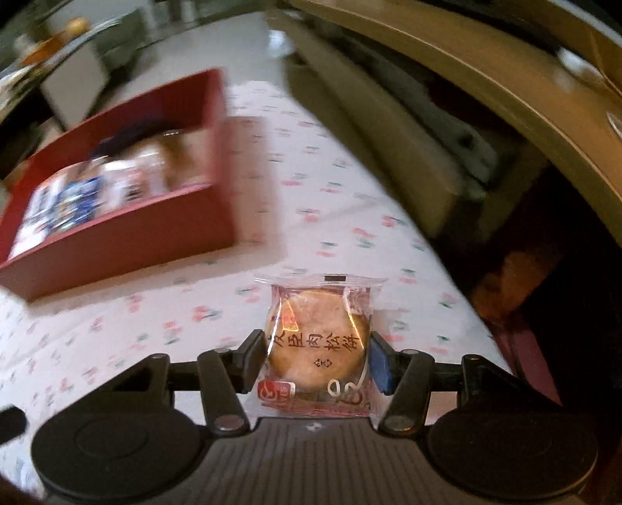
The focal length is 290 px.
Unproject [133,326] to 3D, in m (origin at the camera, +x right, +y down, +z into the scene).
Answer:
(-0.138, 0.042, 0.190)

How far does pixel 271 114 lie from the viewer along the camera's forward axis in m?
0.295

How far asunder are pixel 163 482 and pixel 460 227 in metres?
0.232

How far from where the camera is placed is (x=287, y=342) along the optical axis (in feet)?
0.427

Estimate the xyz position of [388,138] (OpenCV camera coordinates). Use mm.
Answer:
(67, -117, 233)

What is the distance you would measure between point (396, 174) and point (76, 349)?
1.058ft

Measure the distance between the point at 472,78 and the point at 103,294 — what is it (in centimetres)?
31.5

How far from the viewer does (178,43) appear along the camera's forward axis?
135.9 cm

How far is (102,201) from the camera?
207 mm

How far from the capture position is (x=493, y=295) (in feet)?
0.768

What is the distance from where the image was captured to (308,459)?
0.046m

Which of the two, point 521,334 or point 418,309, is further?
point 521,334

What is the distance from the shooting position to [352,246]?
0.211 metres

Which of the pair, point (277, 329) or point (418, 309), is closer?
point (277, 329)

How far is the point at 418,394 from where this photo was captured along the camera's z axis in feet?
0.223

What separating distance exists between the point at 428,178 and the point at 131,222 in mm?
208

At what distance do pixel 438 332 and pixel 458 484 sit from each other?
0.155 metres

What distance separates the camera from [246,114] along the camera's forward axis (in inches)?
11.76

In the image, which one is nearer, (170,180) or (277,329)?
(277,329)

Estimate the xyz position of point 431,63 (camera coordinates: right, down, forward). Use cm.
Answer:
(7.8, -13.7, 14.4)

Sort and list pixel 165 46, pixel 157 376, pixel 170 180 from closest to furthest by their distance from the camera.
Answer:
1. pixel 157 376
2. pixel 170 180
3. pixel 165 46

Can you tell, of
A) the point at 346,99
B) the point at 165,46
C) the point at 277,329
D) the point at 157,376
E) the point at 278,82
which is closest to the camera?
the point at 157,376

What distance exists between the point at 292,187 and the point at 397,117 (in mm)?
110
